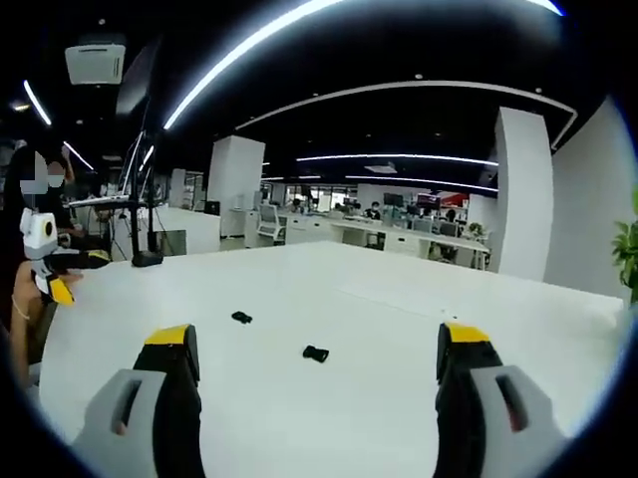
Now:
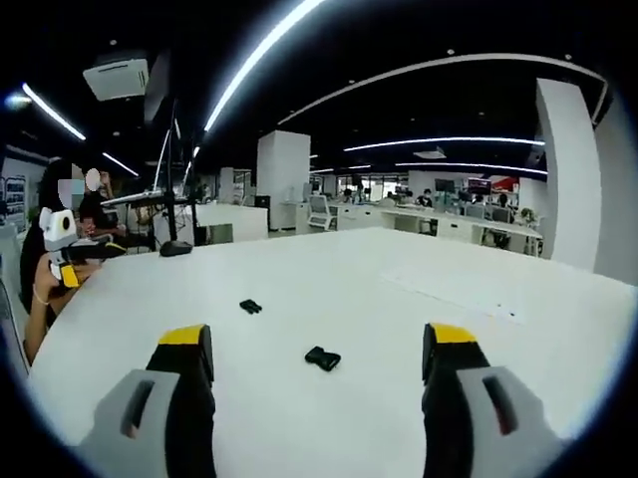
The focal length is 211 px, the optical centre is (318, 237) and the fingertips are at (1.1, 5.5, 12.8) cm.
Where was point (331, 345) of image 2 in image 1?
[318, 342]
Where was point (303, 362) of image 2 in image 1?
[300, 358]
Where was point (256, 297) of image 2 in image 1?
[242, 308]
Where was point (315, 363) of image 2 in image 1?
[310, 358]
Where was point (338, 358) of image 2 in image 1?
[327, 352]
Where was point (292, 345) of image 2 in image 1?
[284, 345]
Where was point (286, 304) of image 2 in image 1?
[270, 315]
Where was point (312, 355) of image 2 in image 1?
[307, 351]
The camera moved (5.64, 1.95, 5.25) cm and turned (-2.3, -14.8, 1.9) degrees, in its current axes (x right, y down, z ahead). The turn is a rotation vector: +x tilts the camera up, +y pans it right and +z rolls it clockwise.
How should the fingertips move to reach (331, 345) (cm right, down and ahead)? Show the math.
Same point in image 1: (318, 342)
Lens distortion: small
Corrected for the turn = (318, 342) rotated by (2.3, 14.8, -1.9) degrees = (377, 334)
Parallax in x = 377 - 331 = 46 px
Pixels from centre = 377 - 318 = 59 px
Depth = (focal length * move right - pixels from centre * move ahead) / parallax = (211 * 5.64 - 59 * 5.25) / 46 = (1190.04 - 309.75) / 46 = 880.29 / 46 = 19.1 cm
Right of the camera ≈ 1.3 cm
Down from the camera ≈ 10.7 cm
Offset = (right, down, depth) - fingertips = (1.3, 10.7, 19.1) - (1.1, 5.5, 12.8) = (0.2, 5.2, 6.3) cm
If I closed now, would that point be between the fingertips? no
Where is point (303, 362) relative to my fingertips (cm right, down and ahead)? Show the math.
Same point in image 1: (300, 358)
Lens distortion: noticeable, but triangulation still works here
Corrected for the turn = (300, 358) rotated by (2.3, 14.8, -1.9) degrees = (359, 348)
Parallax in x = 359 - 303 = 56 px
Pixels from centre = 359 - 318 = 41 px
Depth = (focal length * move right - pixels from centre * move ahead) / parallax = (211 * 5.64 - 41 * 5.25) / 56 = (1190.04 - 215.25) / 56 = 974.79 / 56 = 17.4 cm
Right of the camera ≈ -1.4 cm
Down from the camera ≈ 11.9 cm
Offset = (right, down, depth) - fingertips = (-1.4, 11.9, 17.4) - (1.1, 5.5, 12.8) = (-2.5, 6.4, 4.6) cm
If I closed now, would that point be between the fingertips? no
